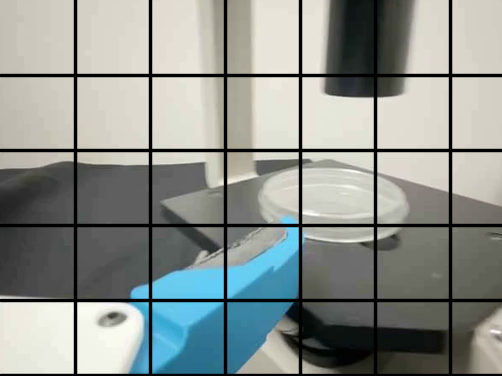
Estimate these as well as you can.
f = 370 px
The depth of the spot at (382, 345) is 5.5 inches.
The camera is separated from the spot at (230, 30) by 11.0 inches.
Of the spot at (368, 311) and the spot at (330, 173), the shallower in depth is the spot at (368, 311).
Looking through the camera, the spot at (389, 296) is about 6.1 inches away.
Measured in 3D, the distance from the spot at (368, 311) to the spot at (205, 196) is 5.5 inches.
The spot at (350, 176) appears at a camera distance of 10.2 inches.
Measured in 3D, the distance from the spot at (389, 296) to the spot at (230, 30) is 8.6 inches.
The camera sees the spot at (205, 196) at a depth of 10.0 inches.
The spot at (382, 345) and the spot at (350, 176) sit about 5.5 inches from each other.
